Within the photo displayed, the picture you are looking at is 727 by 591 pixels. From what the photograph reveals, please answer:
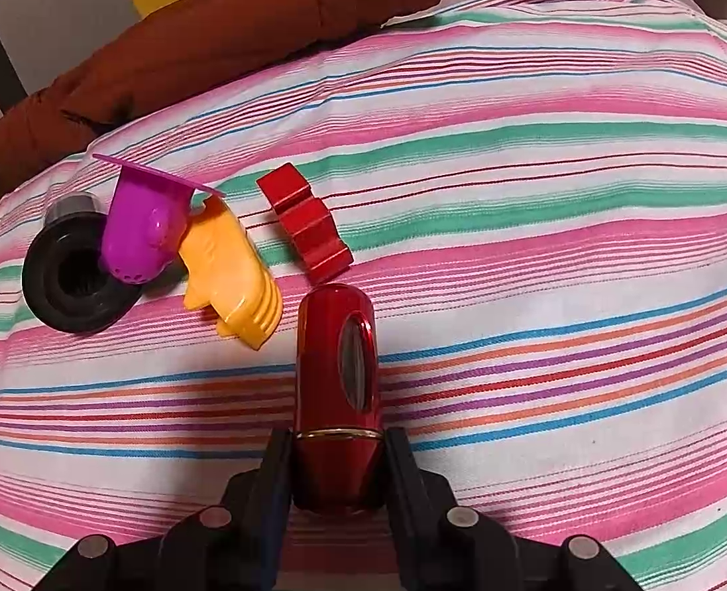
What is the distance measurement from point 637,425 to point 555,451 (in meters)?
0.030

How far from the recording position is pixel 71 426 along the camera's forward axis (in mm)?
145

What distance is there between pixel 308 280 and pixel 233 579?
114 millimetres

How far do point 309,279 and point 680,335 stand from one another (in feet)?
0.475

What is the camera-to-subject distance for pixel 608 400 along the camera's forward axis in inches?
4.40

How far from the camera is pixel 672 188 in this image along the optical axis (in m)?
0.143

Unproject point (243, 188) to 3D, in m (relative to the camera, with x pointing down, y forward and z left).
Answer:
(-0.054, 0.193, 0.059)

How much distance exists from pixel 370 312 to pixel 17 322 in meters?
0.238

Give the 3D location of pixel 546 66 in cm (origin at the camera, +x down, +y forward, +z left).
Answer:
(-13.7, 19.6, -10.9)

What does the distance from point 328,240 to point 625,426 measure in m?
0.120

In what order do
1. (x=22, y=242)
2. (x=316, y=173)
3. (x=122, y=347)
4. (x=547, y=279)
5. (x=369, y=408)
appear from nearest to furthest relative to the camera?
(x=369, y=408)
(x=547, y=279)
(x=122, y=347)
(x=316, y=173)
(x=22, y=242)

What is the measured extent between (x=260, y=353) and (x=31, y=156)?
0.376 m

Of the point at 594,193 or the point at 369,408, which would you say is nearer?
the point at 369,408

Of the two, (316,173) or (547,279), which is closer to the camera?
(547,279)

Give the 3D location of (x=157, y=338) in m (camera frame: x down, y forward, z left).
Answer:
(0.017, 0.159, 0.089)

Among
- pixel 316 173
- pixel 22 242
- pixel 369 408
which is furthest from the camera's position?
pixel 22 242

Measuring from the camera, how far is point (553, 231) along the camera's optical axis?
0.480ft

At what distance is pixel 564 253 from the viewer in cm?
14.1

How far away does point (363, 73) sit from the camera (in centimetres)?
22.2

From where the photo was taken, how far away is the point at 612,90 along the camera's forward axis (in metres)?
0.178

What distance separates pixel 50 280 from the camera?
140mm

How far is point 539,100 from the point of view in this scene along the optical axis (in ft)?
0.597
